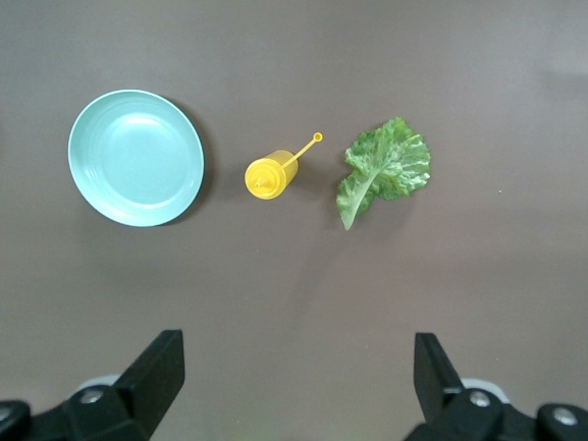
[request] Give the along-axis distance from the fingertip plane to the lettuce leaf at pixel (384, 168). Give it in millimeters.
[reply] The lettuce leaf at pixel (384, 168): 415 millimeters.
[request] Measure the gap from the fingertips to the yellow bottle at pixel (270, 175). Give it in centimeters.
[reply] 29.5 centimeters from the fingertips.
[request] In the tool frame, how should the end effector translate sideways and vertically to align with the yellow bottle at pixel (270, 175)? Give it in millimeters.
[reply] Shift 51 millimeters left and 52 millimeters up.
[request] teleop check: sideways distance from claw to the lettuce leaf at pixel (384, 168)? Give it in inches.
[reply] Maybe 3.8 inches right.
